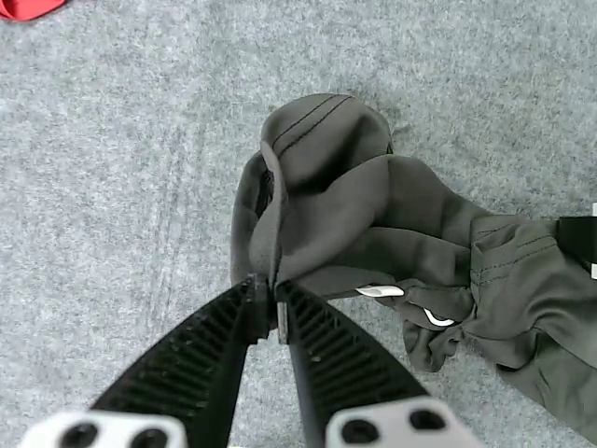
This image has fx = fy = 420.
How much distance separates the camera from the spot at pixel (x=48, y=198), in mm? 264
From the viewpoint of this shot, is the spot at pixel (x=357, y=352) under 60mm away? No.
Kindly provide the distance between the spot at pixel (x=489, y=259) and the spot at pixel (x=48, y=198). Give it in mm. 265
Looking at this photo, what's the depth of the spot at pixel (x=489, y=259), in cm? 23.9
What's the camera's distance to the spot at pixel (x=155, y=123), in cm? 25.9
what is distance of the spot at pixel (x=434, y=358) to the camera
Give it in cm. 26.0
